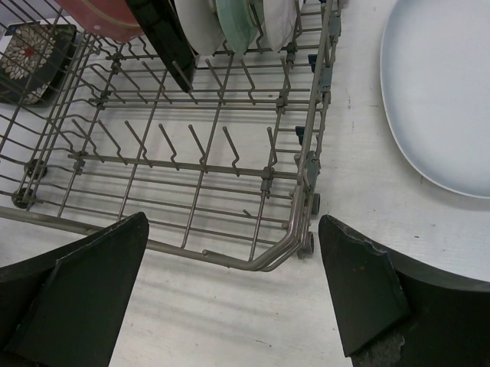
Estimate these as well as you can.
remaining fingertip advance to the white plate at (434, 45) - 31 centimeters
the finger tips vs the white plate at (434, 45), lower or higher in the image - lower
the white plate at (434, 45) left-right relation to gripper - right
